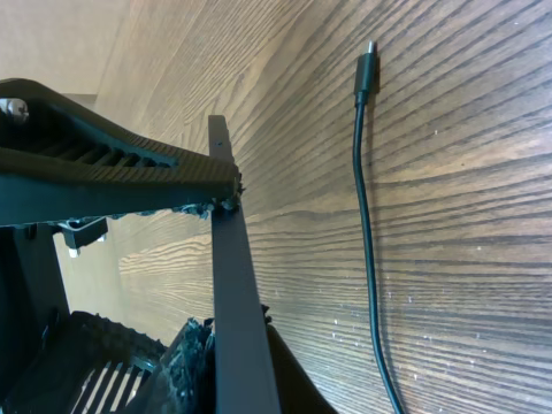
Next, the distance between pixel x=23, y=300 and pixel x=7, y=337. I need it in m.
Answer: 0.013
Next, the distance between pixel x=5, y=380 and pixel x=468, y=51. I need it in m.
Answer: 0.220
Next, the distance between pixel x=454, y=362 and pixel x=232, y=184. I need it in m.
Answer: 0.163
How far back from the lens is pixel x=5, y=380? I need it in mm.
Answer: 115
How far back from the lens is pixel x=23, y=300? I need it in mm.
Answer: 123
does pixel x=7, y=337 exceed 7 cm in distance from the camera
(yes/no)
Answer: yes
